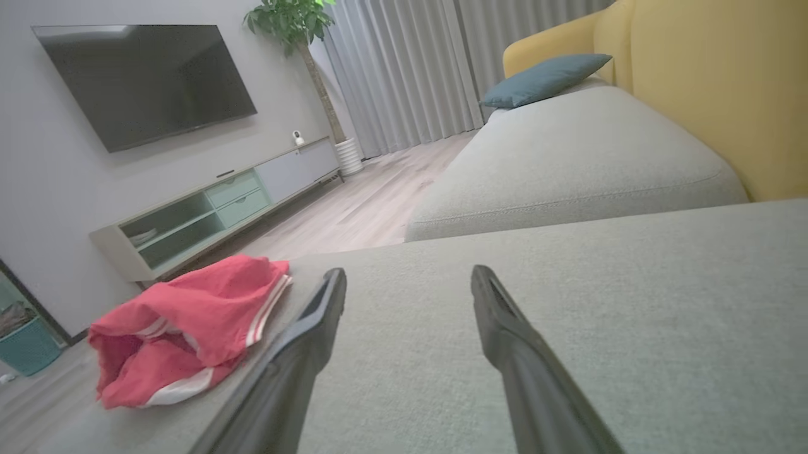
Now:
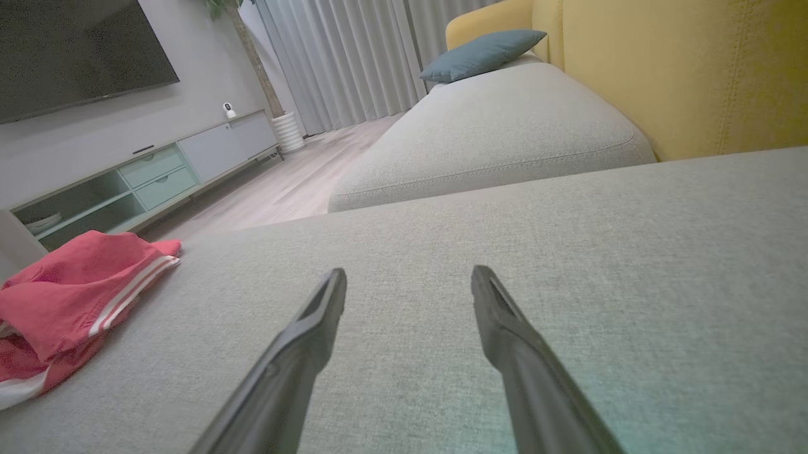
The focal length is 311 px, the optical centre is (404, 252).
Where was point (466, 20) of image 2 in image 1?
[524, 45]
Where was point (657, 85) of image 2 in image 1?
[745, 119]
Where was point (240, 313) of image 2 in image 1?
[371, 332]
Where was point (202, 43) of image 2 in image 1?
[277, 78]
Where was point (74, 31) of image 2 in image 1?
[173, 71]
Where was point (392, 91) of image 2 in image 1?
[448, 115]
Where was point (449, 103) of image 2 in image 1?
[517, 132]
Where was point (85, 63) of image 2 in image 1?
[181, 99]
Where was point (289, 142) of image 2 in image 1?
[349, 166]
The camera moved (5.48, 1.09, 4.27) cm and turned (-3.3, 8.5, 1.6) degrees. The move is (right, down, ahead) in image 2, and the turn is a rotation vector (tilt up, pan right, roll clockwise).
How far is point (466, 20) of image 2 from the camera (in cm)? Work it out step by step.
Match in image 1: (524, 45)
Lens distortion: small
With the camera's turn undone = (524, 45) rotated by (3.3, -8.5, -1.6) degrees = (471, 25)
Disparity in x = 471 − 466 = 5 px, too small to triangulate
Depth ≈ 229.3 cm
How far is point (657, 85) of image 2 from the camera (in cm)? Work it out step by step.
Match in image 1: (745, 119)
Lens distortion: too large to triangulate
Depth ≈ 44.1 cm
